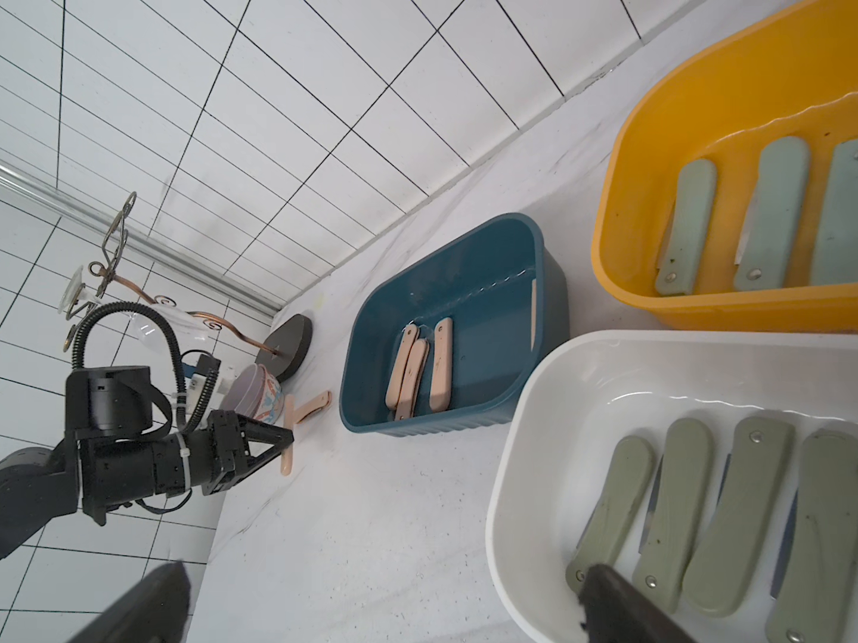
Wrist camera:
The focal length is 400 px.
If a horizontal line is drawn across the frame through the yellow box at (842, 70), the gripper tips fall below it.
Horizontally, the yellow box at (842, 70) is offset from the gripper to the right.
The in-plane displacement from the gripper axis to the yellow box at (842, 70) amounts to 256 millimeters to the right and 122 millimeters up.
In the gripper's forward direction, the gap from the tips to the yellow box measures 207 millimeters.
